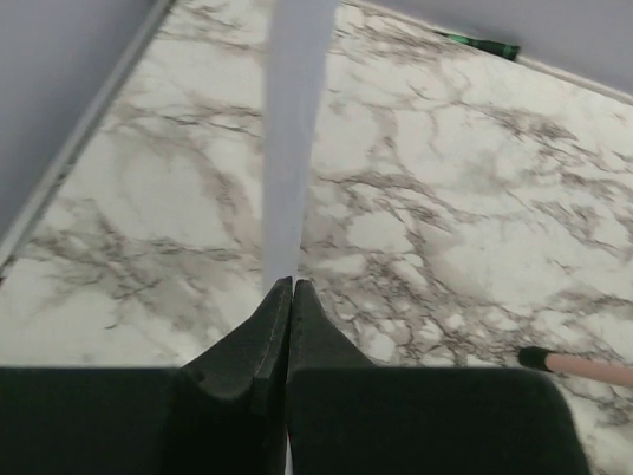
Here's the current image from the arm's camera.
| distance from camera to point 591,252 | 42.9 centimeters |
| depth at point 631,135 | 48.8 centimeters |
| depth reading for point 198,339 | 35.4 centimeters |
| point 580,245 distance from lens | 43.1 centimeters |
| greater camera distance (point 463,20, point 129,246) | Point 463,20 |
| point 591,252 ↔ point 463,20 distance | 27.9 centimeters |
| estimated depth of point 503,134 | 46.4 centimeters |
